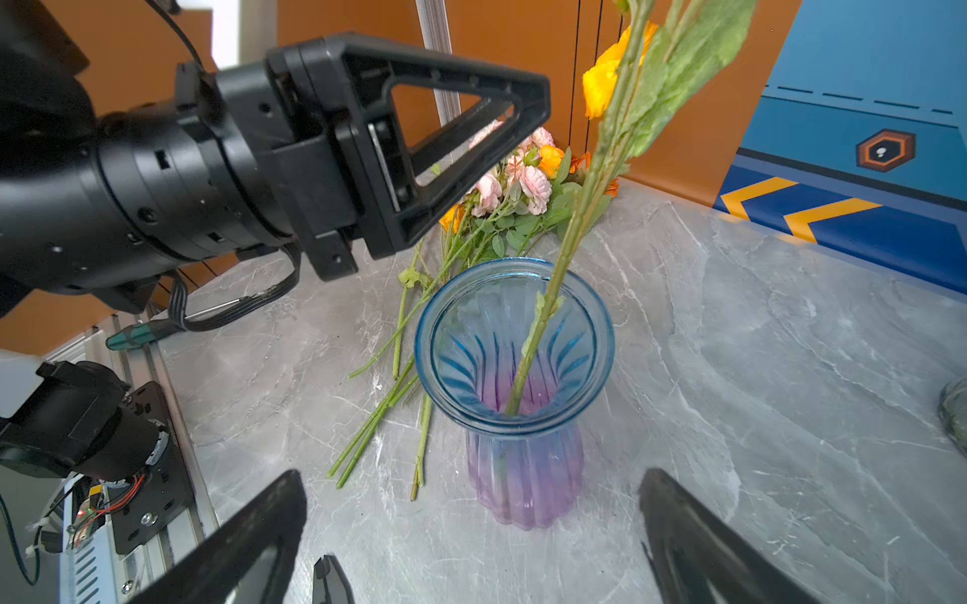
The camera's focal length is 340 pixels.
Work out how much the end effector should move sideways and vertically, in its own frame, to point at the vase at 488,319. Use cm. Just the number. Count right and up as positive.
+1.3, -2.3

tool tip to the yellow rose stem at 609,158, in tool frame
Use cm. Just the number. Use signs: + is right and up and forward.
+6.1, +7.0, +9.1

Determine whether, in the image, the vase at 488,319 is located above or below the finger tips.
above

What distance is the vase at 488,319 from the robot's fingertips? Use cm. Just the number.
12.4

